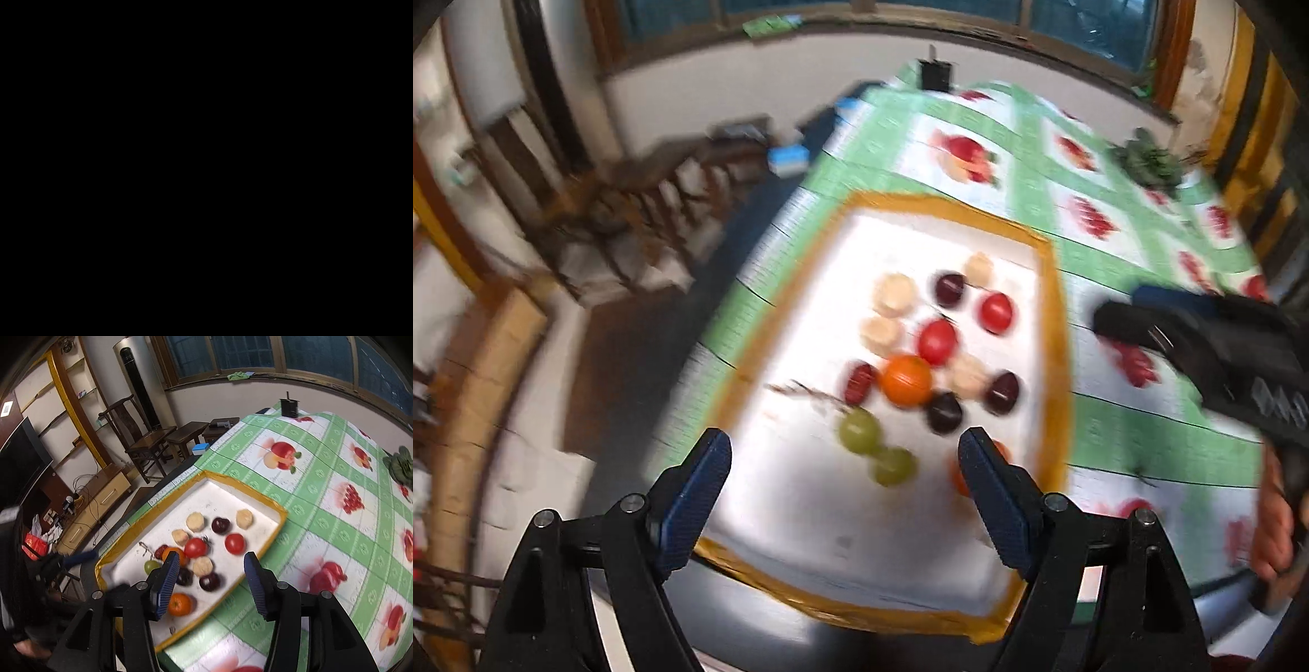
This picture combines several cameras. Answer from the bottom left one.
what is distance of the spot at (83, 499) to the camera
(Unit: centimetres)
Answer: 130.8 cm
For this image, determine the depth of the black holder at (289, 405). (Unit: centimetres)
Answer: 36.0 cm
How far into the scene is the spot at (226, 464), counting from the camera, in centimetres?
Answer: 33.6 cm
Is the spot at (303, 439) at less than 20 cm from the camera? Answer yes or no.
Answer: no
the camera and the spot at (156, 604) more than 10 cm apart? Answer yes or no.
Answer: no
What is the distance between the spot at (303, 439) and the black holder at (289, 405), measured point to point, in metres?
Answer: 0.155 m
